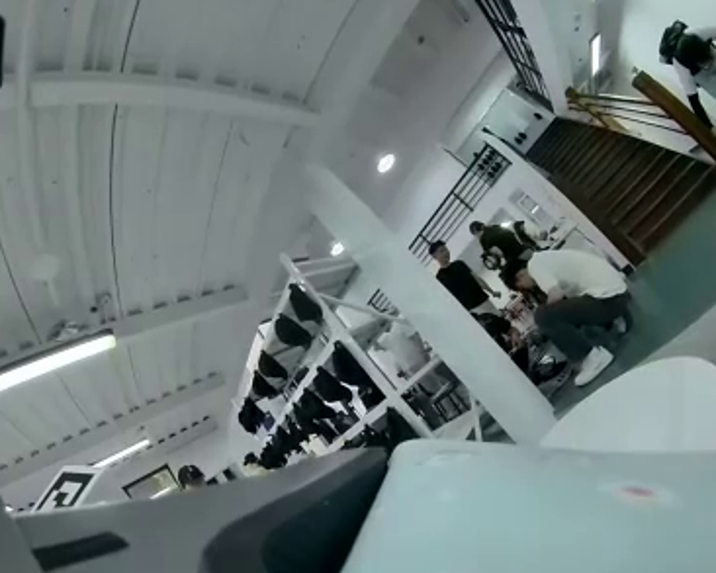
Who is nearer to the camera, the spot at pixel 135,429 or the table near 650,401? table near 650,401
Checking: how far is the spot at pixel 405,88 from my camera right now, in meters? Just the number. 6.324
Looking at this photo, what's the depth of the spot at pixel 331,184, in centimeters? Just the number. 206.1
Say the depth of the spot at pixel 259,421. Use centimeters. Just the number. 246.1
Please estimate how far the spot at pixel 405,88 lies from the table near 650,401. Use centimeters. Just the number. 771.5
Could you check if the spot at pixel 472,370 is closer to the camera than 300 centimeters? Yep
